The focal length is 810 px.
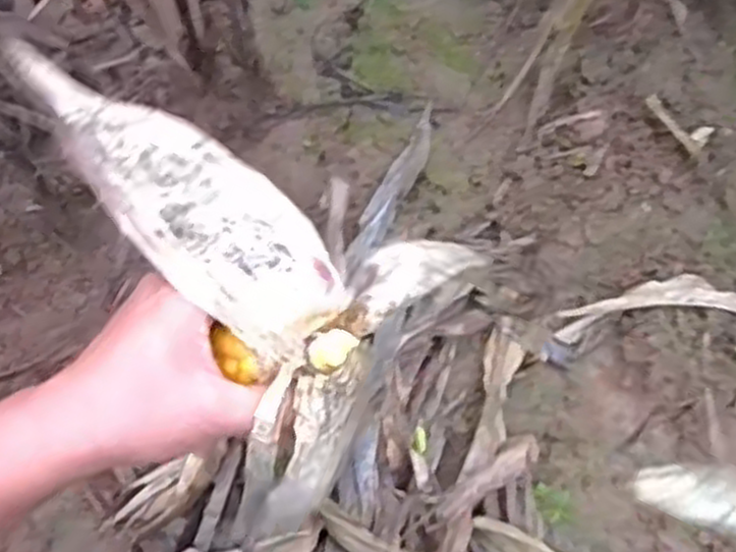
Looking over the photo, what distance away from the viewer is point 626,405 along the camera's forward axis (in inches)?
61.82

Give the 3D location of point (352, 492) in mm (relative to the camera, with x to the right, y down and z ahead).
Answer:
(-31, 363, 1418)

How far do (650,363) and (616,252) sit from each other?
22.5 centimetres

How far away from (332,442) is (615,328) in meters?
1.33

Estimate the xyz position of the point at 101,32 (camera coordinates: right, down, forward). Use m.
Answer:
(-0.399, -0.365, 1.154)

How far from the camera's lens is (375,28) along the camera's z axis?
6.176ft

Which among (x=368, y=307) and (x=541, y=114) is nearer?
(x=368, y=307)

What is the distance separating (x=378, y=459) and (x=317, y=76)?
0.90 meters

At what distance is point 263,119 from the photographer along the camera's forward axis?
5.692 feet

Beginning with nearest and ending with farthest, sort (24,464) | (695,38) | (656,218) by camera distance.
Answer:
(24,464), (656,218), (695,38)

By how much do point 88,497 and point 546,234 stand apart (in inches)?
39.33

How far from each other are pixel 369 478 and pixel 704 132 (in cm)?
102.5

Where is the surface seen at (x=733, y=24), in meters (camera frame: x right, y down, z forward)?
(0.929, -0.647, 2.120)

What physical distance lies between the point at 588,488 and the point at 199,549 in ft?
2.25

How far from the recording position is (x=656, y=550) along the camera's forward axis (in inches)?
58.46

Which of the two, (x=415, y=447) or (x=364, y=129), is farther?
(x=364, y=129)

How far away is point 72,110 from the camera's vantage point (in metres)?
0.34

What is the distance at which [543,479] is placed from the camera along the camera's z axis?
4.921 ft

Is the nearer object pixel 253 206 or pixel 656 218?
pixel 253 206

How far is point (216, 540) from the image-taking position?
1.32 m

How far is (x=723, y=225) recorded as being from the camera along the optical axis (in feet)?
5.91

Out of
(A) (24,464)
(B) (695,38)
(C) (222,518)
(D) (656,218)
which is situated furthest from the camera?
(B) (695,38)

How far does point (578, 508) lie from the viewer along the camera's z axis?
1486 millimetres
